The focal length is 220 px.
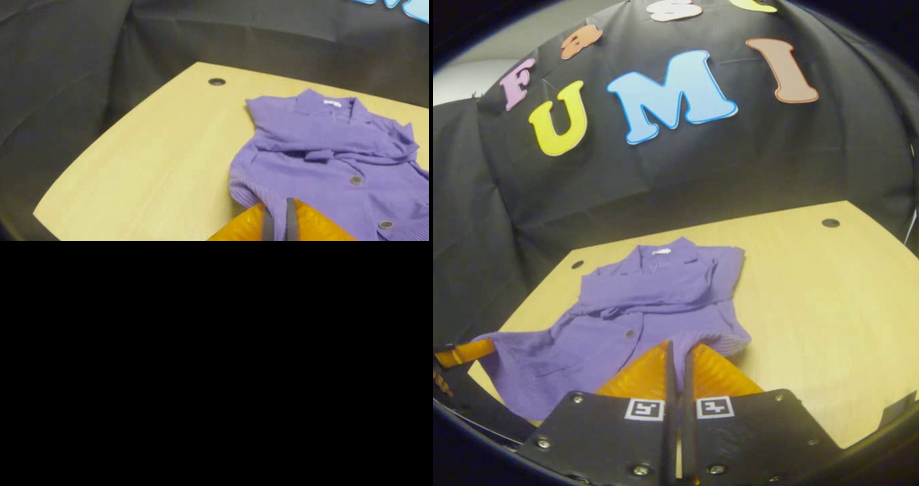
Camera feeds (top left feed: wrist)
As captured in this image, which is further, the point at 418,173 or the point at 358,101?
the point at 358,101

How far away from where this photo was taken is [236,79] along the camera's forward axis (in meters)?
0.731

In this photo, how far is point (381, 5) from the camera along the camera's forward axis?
43.9cm

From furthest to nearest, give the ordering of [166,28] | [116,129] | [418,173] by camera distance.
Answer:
[166,28], [116,129], [418,173]

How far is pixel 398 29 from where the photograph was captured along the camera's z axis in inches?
17.77

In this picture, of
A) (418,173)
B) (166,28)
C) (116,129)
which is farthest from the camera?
(166,28)

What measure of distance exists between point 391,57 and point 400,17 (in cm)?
18.3

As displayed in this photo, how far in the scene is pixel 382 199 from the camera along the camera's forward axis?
0.262m

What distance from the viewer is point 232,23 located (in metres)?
0.726

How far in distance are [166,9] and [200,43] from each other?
256mm

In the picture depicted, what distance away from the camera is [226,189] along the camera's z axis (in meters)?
0.350

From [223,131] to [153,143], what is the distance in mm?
162

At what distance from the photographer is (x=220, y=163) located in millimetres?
402

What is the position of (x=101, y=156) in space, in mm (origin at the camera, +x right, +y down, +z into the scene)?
(-255, 90, 409)

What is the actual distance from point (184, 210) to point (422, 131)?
72.5cm

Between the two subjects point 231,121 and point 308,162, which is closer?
point 308,162

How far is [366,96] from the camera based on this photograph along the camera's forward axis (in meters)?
0.637

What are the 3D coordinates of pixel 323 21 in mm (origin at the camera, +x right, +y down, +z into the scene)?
(348, -391, 575)

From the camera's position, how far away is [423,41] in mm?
413

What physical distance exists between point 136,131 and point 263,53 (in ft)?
1.806

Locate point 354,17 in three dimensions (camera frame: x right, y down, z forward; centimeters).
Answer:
(44.6, -40.1, 51.5)

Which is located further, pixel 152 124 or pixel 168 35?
pixel 168 35

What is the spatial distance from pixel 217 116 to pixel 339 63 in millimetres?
499
